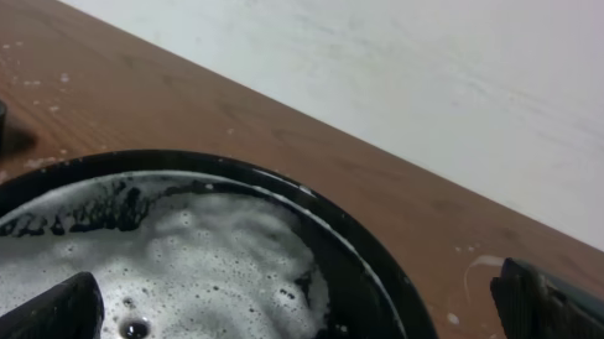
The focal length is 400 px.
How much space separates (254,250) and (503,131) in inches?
15.95

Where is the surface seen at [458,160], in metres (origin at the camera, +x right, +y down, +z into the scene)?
(0.232, -0.014, 0.605)

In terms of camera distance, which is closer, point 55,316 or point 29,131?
point 55,316

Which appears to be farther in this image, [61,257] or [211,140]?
[211,140]

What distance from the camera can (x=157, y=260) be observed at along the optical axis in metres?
0.32

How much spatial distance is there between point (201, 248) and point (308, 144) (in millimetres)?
273

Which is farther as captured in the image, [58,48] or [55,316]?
[58,48]

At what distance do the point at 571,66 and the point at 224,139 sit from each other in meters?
0.45

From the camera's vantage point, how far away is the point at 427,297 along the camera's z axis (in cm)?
38.0

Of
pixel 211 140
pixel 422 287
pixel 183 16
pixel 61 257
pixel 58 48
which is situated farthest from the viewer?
pixel 183 16

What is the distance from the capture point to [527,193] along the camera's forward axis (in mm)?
589

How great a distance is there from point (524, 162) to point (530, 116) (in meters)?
0.07

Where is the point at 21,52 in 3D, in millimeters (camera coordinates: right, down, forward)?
(-396, -165, 541)

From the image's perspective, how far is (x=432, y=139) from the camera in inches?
23.85

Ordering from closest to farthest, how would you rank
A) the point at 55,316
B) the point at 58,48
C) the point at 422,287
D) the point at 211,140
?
1. the point at 55,316
2. the point at 422,287
3. the point at 211,140
4. the point at 58,48

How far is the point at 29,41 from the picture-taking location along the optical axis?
1.898 ft

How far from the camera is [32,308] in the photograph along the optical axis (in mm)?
74

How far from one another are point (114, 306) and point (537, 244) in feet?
1.66

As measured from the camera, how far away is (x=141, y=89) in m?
0.56

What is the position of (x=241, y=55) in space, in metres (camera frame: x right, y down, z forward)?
(-0.102, -0.194, 0.668)

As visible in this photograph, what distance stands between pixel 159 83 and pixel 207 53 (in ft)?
0.44

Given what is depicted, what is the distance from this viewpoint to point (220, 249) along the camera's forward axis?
346 mm

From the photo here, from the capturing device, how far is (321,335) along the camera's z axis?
12.01 inches
